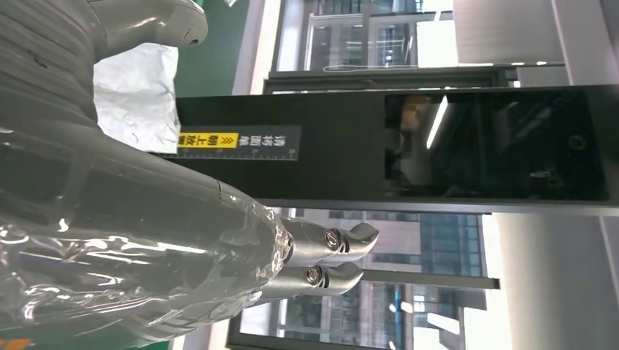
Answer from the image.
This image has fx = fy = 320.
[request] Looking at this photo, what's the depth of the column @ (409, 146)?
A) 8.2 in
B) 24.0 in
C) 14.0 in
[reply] C
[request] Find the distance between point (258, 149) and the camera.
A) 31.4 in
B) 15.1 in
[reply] B
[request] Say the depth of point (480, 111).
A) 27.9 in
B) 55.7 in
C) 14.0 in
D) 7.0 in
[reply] C
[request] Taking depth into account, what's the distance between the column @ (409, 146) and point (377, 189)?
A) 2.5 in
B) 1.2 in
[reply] A
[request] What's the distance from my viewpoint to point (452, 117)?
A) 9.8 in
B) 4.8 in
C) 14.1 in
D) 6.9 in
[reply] C
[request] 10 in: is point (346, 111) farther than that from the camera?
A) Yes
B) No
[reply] A
